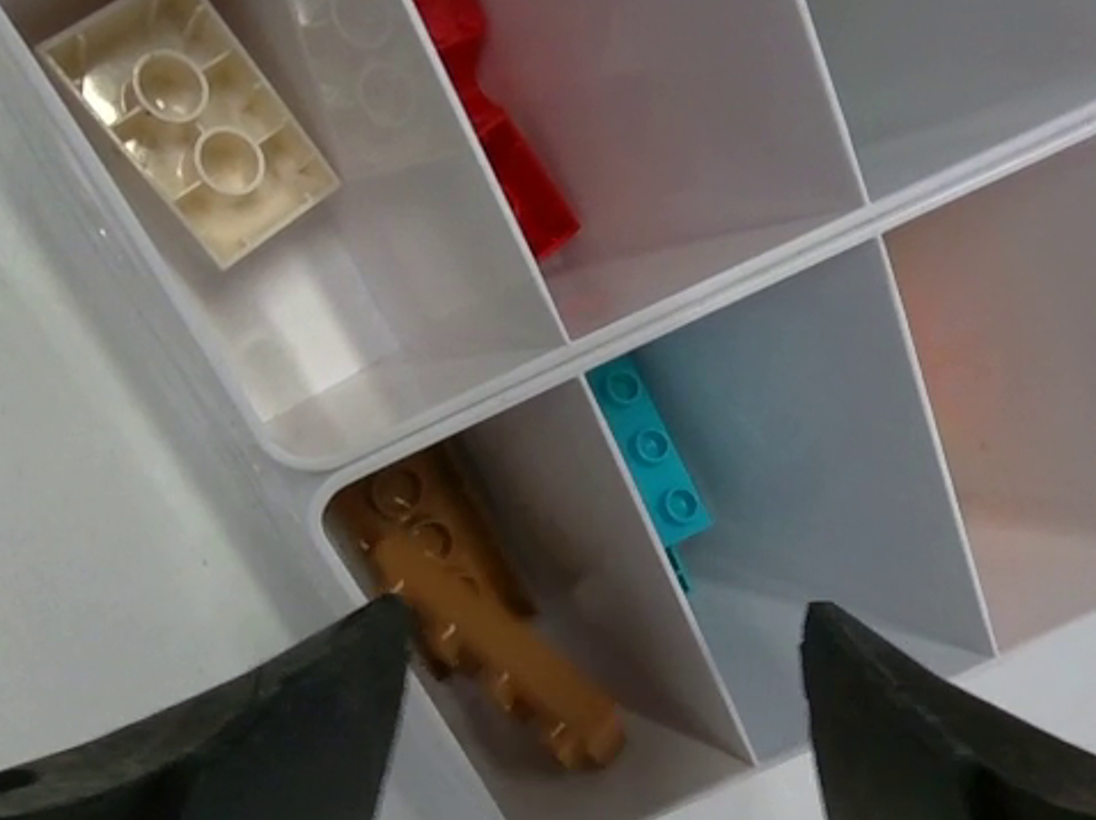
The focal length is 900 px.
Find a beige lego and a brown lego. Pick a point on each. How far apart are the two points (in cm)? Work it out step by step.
Beige lego: pixel (152, 65), depth ≈ 17.0 cm
Brown lego: pixel (468, 633), depth ≈ 19.7 cm
Offset across the image ≈ 12.5 cm
Depth offset = 19.7 - 17.0 = 2.7 cm
Distance = √(offset across the image² + depth offset²) = √(12.5² + 2.7²) = 12.8 cm
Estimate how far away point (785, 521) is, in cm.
21.7
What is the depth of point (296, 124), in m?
0.184
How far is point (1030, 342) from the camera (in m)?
0.194
